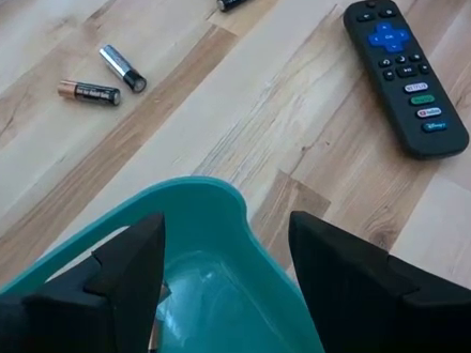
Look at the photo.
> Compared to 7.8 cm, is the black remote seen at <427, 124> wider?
Nope.
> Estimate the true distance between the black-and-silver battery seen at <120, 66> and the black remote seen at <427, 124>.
22.3 cm.
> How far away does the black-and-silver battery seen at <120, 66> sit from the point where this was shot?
27.6 cm.
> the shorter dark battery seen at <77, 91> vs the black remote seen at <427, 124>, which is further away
The shorter dark battery.
